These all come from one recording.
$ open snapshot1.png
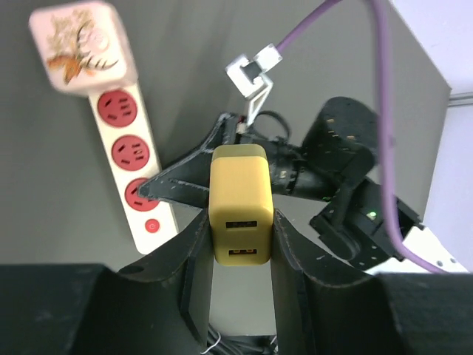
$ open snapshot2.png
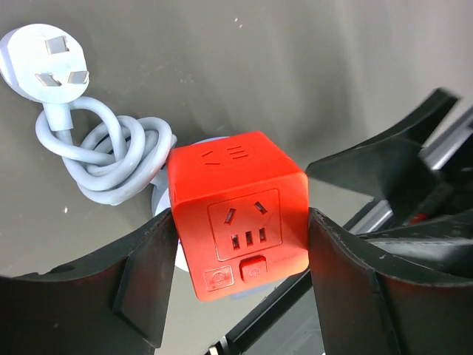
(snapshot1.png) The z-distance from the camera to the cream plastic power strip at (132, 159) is 29.9 centimeters.
